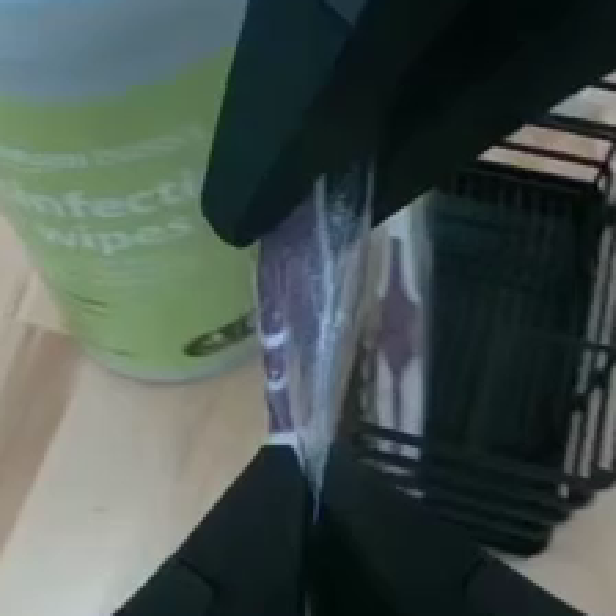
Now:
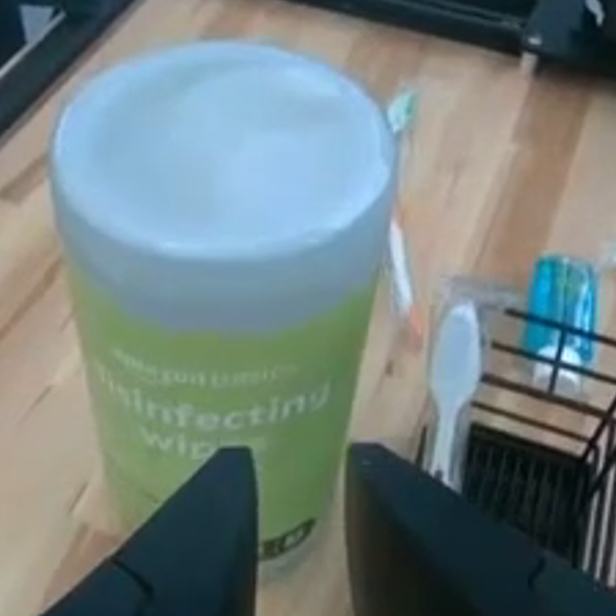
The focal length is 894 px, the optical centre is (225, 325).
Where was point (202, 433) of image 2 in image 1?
[107, 221]
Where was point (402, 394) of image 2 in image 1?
hidden
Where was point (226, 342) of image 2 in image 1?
[100, 107]
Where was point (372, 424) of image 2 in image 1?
hidden
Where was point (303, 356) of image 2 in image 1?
[211, 111]
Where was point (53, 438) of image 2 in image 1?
out of view
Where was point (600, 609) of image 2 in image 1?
on the gripper
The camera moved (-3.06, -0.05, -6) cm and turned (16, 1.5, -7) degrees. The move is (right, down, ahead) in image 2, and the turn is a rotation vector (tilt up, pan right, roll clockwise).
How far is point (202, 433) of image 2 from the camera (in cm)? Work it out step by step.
In image 1: (107, 221)
Lens distortion: small
With the camera's turn undone = (107, 221) rotated by (-16, -1.5, 7) degrees = (81, 457)
Disparity in x = 81 - 202 = -121 px
Pixels from centre = 81 - 225 = -144 px
Depth = (focal length * move right - pixels from centre * move ahead) / disparity = (894 * (-3.06) - (-144) * (-6)) / (-121) = (-2735.64 - 864) / (-121) = -3599.64 / (-121) = 29.7 cm
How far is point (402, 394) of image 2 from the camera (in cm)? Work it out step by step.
In image 1: hidden, so can't triangulate
Depth by eye: about 46.9 cm
